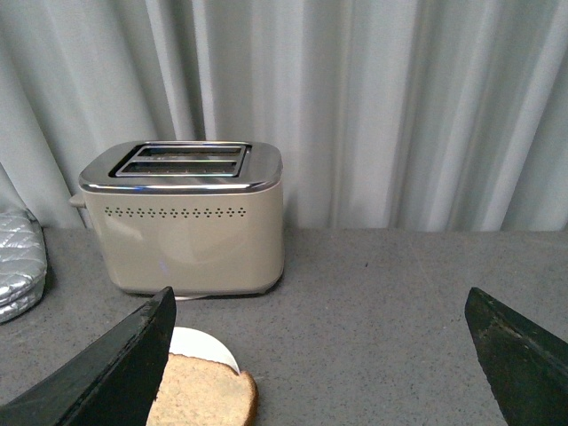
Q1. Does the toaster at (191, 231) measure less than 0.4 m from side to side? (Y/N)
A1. Y

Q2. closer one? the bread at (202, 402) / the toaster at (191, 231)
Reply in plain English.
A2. Of the two, the bread at (202, 402) and the toaster at (191, 231), the one nearest the camera is the bread.

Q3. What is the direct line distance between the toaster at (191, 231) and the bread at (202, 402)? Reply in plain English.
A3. Measured point to point, the toaster at (191, 231) and the bread at (202, 402) are 0.188 m apart.

